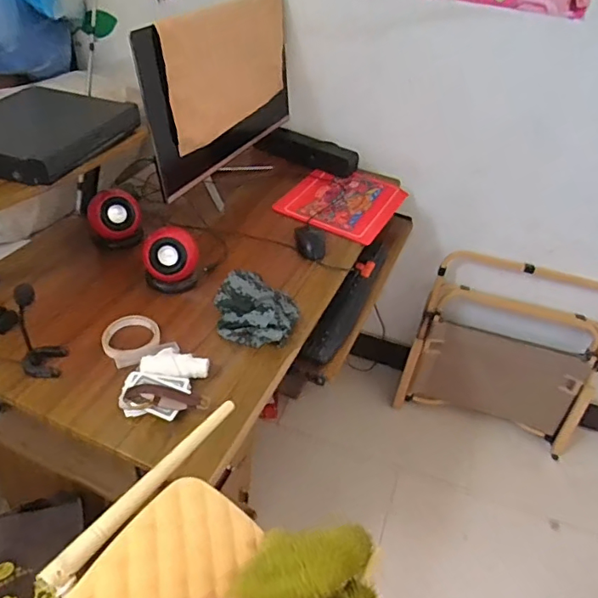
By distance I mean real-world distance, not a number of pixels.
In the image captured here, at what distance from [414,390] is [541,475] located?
1.473 feet

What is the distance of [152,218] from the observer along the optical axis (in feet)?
3.807

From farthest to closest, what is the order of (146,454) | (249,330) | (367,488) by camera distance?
(367,488), (249,330), (146,454)

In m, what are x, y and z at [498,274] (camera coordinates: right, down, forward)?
(0.578, -0.070, 1.510)

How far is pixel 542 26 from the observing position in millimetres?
1201

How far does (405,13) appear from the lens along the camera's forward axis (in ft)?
4.086

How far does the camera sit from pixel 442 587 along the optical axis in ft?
4.039

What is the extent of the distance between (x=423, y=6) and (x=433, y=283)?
2.474 feet

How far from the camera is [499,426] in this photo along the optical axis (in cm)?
163.8

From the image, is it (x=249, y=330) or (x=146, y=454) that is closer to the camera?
(x=146, y=454)

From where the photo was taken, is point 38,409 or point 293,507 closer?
point 38,409

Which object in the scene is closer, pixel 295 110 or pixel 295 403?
pixel 295 110

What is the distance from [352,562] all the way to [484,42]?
1247mm

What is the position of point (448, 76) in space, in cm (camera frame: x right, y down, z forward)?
(38.5, -57.6, 134.4)

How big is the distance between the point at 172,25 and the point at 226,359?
0.628 m

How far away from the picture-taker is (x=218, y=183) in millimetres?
1294

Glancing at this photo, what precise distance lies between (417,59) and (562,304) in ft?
2.566

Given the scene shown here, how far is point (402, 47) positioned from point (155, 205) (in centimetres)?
72.9

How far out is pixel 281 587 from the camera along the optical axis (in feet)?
1.143

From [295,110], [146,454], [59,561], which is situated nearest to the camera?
[59,561]

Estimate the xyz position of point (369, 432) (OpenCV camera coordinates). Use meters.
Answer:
(0.221, 0.422, 1.642)

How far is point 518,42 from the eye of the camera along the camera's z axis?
1.230 metres

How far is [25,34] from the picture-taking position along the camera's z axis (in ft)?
4.339
